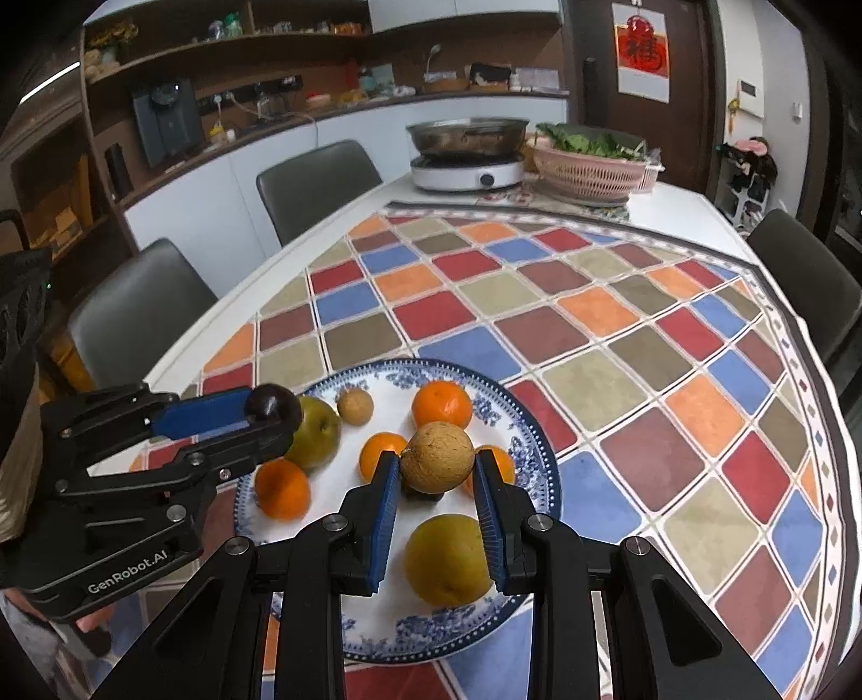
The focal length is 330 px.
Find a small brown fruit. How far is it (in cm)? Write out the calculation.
Location: (354, 404)
Edges: (346, 391), (366, 422)
Size in pixels = sqrt((366 - 346)^2 + (422 - 391)^2) = 37 px
Actual size ≈ 2.7 cm
Distance = focal length * actual size / size in pixels = 330 * 2.7 / 37 = 24.1 cm
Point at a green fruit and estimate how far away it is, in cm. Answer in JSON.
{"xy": [444, 555], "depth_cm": 13.2}
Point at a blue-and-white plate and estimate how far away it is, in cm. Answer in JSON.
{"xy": [387, 628], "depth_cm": 13.7}
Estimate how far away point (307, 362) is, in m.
0.30
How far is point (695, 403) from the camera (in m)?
0.21
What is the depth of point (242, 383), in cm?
29.4
